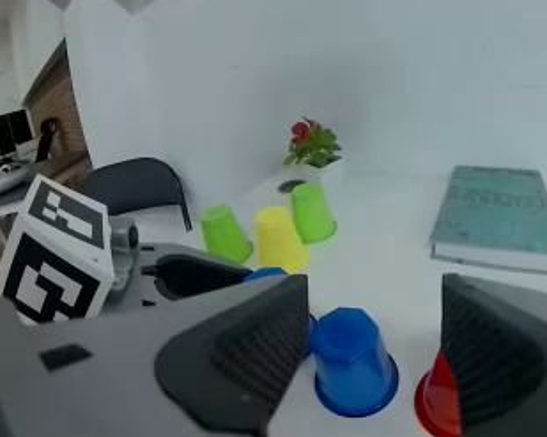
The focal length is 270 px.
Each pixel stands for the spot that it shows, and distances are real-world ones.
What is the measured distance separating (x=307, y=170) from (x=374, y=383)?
1.360 ft

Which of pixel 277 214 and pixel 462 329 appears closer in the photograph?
pixel 462 329

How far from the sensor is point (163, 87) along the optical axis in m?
0.936

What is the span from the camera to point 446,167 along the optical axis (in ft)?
1.492

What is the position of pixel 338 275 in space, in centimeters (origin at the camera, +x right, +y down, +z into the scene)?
(8.2, 7.6, 35.4)

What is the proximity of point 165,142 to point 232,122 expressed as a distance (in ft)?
1.456

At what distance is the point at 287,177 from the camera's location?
66.8 centimetres

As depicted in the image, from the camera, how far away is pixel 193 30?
711 millimetres

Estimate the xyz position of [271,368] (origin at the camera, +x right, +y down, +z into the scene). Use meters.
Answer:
(-0.003, 0.056, 0.102)

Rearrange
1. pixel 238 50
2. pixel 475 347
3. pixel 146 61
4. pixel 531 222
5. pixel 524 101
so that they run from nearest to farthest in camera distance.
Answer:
1. pixel 475 347
2. pixel 531 222
3. pixel 524 101
4. pixel 238 50
5. pixel 146 61

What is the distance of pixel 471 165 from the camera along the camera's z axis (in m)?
0.419

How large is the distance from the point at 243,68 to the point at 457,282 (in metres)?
0.719

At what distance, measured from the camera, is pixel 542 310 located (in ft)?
0.180

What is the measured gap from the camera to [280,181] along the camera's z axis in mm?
662

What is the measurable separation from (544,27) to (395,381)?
549mm

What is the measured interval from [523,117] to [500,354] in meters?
0.487

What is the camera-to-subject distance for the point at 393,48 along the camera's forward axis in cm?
39.9

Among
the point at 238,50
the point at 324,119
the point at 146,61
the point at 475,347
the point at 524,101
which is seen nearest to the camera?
the point at 475,347

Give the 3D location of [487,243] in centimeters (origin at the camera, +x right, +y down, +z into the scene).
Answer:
(24.9, 4.5, 26.0)

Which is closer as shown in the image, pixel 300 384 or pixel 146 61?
pixel 300 384

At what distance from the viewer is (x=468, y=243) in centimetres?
27.4

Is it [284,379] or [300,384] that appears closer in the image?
[284,379]

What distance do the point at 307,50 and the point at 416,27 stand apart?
0.819 ft
